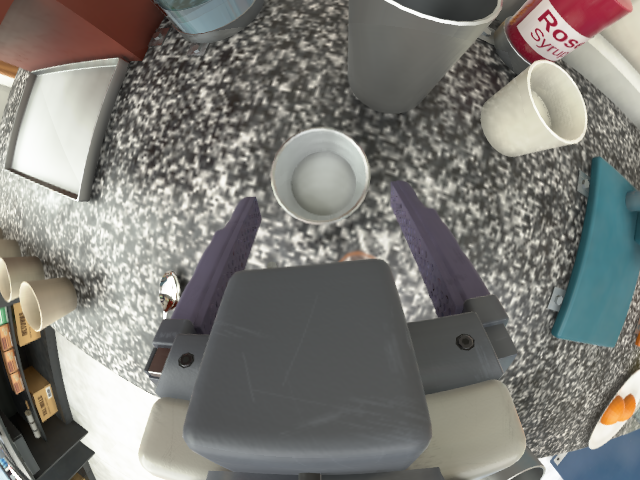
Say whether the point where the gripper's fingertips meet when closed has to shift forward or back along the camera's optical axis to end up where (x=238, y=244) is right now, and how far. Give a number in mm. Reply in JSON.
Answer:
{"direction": "back", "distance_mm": 40}

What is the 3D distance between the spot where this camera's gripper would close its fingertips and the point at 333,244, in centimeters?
9.7

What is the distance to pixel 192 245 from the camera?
0.876 ft

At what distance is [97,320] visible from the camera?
0.287m

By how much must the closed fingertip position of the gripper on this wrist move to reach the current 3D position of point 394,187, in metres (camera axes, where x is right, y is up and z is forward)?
(0.040, 0.006, -0.015)

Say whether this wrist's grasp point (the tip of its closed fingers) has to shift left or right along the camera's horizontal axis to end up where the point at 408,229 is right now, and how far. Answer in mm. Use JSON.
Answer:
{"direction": "right", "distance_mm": 40}

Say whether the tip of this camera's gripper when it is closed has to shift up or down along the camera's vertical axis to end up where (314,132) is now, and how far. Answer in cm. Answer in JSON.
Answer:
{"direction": "up", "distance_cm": 5.5}

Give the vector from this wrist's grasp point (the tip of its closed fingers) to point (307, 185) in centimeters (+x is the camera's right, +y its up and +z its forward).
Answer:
(-1.4, 2.6, 8.4)

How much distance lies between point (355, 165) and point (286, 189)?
0.202 feet

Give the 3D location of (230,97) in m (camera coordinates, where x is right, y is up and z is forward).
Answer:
(-0.092, 0.147, 0.250)

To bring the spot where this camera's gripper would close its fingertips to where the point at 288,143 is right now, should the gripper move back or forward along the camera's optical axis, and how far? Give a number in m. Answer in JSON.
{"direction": "forward", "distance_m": 0.026}

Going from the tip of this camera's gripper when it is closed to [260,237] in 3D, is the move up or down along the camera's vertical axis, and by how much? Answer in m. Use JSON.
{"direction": "down", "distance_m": 0.022}

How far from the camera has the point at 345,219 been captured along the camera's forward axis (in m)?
0.256

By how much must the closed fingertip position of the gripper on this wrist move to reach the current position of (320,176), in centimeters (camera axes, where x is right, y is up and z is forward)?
(-0.2, 3.4, 8.3)

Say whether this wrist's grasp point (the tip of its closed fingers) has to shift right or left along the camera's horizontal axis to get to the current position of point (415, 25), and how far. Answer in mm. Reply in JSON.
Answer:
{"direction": "right", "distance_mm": 45}

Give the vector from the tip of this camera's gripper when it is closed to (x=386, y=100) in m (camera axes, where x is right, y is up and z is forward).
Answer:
(0.054, 0.095, 0.046)

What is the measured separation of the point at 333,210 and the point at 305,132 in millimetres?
82

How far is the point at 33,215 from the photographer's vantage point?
28.1 cm

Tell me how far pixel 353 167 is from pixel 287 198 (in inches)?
2.63

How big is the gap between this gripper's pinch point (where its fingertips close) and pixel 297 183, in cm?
9.2
